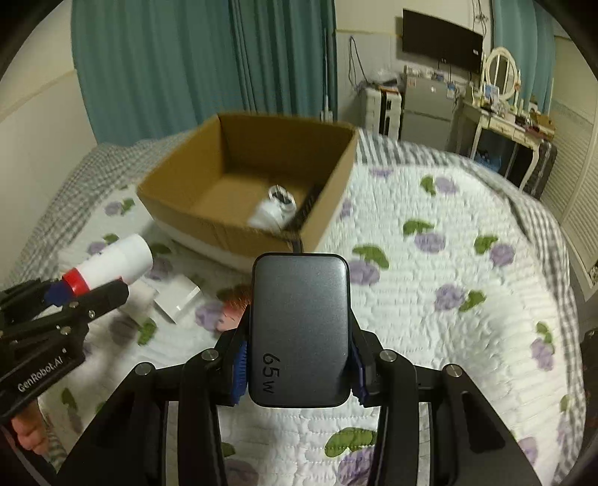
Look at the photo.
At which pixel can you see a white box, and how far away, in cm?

(179, 295), 24.8 cm

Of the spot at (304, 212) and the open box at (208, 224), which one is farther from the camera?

The spot at (304, 212)

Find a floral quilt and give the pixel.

(449, 298)

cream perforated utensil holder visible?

No

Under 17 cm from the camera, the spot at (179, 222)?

No

